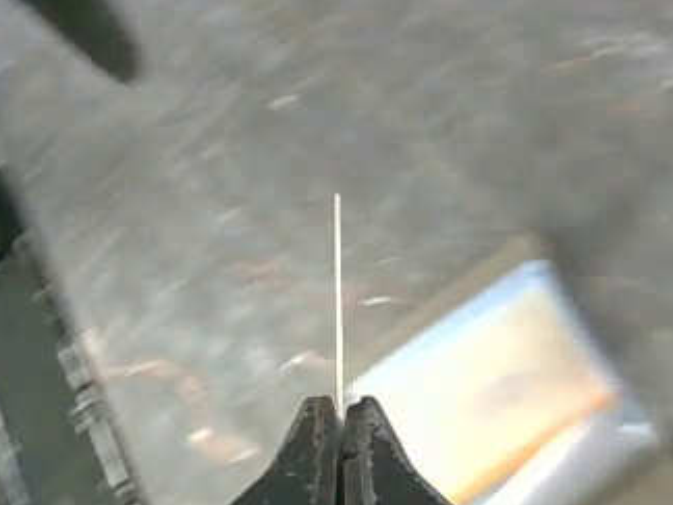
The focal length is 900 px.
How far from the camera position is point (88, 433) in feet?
1.474

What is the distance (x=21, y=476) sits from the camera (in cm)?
46.4

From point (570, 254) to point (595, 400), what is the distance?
60 mm

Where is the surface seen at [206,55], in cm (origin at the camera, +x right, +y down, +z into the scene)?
(-6.5, -9.9, 46.1)

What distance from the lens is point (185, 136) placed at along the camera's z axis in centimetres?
45.7

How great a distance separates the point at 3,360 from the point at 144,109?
156 millimetres

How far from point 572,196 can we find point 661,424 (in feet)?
0.308

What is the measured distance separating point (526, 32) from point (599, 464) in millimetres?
178

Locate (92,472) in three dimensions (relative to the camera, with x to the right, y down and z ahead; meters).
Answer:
(-0.121, 0.110, 0.442)

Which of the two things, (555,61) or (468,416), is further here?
(555,61)

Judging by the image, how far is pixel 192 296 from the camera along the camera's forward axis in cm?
43.5

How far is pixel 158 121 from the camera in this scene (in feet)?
1.535

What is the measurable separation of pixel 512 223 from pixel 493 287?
0.030 metres

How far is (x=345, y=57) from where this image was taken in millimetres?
419

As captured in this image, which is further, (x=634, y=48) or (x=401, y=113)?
(x=401, y=113)

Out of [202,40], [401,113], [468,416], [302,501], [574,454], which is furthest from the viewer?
[202,40]

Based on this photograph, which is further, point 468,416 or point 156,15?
point 156,15

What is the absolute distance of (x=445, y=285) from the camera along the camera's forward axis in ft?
1.216

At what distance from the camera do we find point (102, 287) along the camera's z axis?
0.464 meters

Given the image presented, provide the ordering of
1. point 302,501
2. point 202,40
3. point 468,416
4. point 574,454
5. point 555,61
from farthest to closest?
point 202,40 > point 555,61 > point 468,416 > point 574,454 > point 302,501

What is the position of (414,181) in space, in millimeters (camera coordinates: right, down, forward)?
(34, -30, 388)

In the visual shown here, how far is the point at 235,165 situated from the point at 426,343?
14.1cm

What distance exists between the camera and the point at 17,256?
19.62 inches
